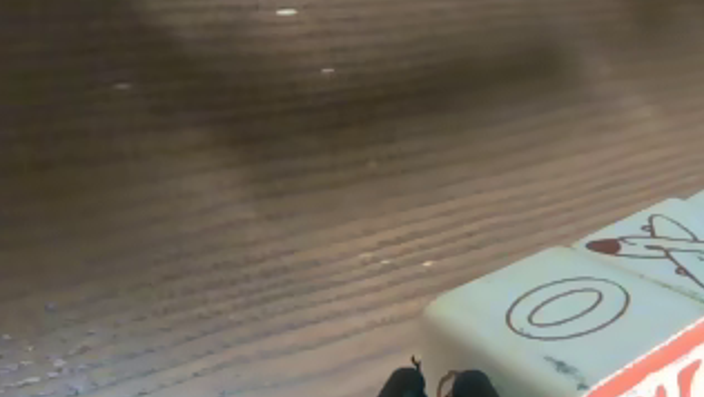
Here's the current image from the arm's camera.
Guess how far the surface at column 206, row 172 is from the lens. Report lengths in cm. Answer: 17
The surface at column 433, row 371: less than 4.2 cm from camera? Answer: Nope.
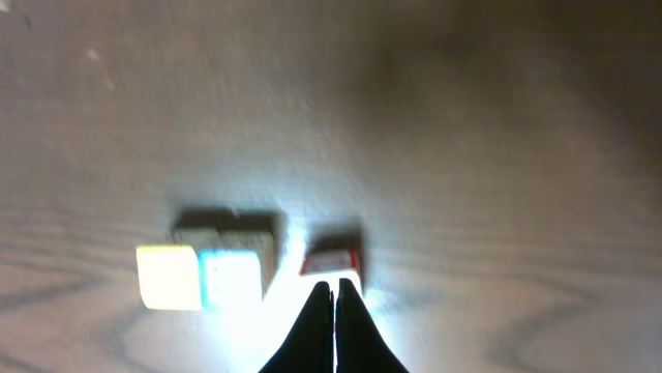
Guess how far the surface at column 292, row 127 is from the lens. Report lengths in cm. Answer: 18
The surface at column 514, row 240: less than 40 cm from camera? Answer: Yep.
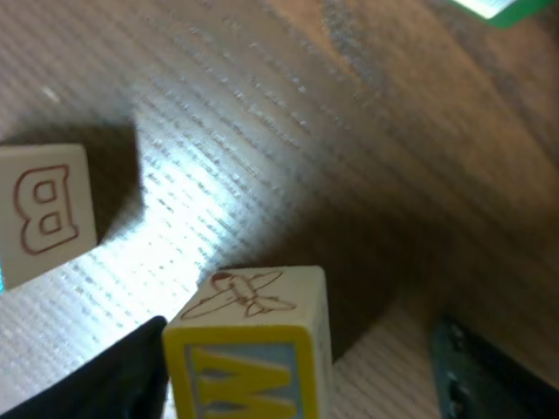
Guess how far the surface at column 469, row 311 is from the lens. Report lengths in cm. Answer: 9
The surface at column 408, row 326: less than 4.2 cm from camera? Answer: Nope.
